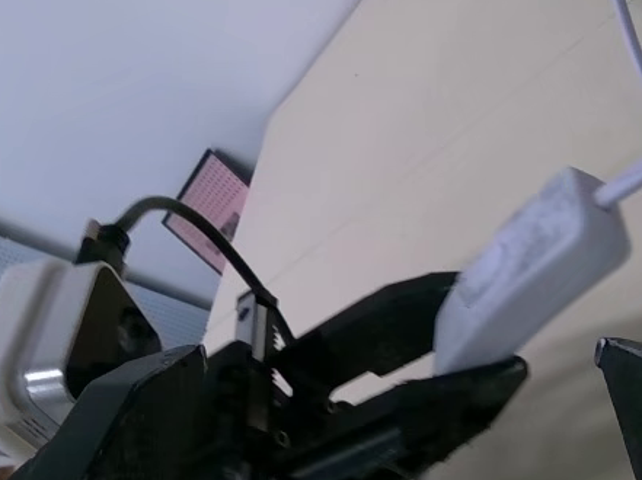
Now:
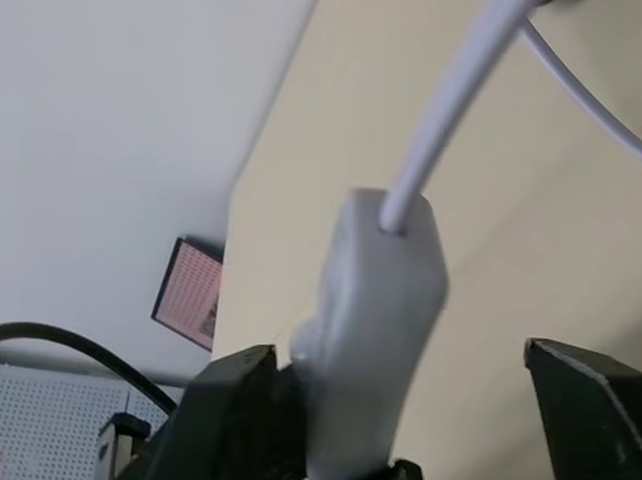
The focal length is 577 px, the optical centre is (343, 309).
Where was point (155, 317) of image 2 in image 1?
[166, 223]
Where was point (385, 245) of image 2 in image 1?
moved
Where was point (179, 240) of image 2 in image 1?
[208, 152]
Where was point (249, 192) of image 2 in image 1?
[288, 122]
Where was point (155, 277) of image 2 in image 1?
[174, 184]
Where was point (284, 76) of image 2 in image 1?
[347, 18]
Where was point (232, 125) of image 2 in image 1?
[285, 54]
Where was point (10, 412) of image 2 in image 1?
hidden
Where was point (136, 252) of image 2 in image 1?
[162, 156]
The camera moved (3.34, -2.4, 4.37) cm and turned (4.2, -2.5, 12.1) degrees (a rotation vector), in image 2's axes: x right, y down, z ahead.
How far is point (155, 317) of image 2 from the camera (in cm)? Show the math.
Same point in image 1: (166, 223)
Lens distortion: small
With the camera's turn undone = (166, 223) rotated by (-4.2, 2.5, -12.1) degrees = (185, 302)
Disparity in x = 185 − 155 = 30 px
Pixels from centre = 185 − 343 = -158 px
Depth = (focal length × move right − pixels from centre × move ahead) ÷ disparity = (577 × 3.34 − (-158) × 4.37) ÷ 30 = (1927.18 − (-690.46)) ÷ 30 = 2617.64 ÷ 30 = 87.3 cm
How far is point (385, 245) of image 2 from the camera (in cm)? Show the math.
Same point in image 1: it moved, so can't triangulate
Depth by eye ≈ 8.3 cm
